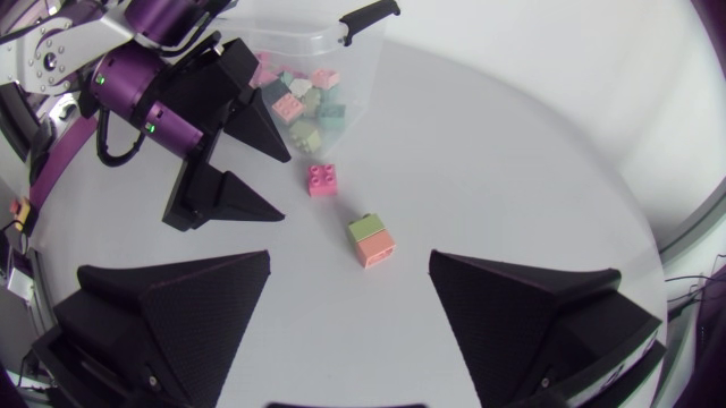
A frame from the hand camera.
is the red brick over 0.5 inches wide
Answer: yes
